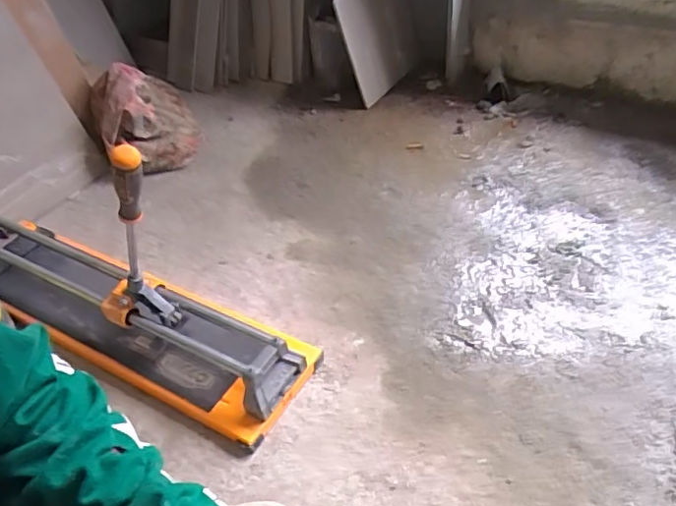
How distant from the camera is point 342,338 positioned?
1.00m

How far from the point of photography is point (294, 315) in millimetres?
1055

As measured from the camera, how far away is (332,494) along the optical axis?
2.612 ft

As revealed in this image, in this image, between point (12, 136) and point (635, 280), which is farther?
point (12, 136)

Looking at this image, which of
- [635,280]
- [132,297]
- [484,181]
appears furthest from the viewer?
[484,181]

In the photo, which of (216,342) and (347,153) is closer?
(216,342)

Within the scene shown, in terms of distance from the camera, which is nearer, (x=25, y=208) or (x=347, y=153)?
(x=25, y=208)

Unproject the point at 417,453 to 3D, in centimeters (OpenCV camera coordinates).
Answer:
(12.1, 30.4, 83.0)

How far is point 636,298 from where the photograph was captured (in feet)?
3.37

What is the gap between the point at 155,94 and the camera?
1466mm

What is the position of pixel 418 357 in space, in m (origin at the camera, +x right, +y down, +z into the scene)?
(0.141, 0.182, 0.965)

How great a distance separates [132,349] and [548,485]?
2.332 ft

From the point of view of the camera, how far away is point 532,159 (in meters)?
1.43

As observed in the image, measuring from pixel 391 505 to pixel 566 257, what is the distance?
64.1 cm

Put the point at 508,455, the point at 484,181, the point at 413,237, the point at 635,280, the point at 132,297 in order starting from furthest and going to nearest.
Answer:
the point at 484,181, the point at 413,237, the point at 635,280, the point at 132,297, the point at 508,455

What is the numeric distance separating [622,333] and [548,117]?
85.8 centimetres

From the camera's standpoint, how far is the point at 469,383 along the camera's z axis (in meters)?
0.92

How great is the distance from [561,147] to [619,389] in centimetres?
76.9

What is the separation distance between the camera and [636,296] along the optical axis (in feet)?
3.39

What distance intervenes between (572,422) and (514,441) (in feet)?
0.33

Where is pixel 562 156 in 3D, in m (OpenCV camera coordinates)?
(0.575, -0.245, 1.430)

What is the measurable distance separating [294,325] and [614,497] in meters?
0.58

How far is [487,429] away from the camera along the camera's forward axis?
0.85 m
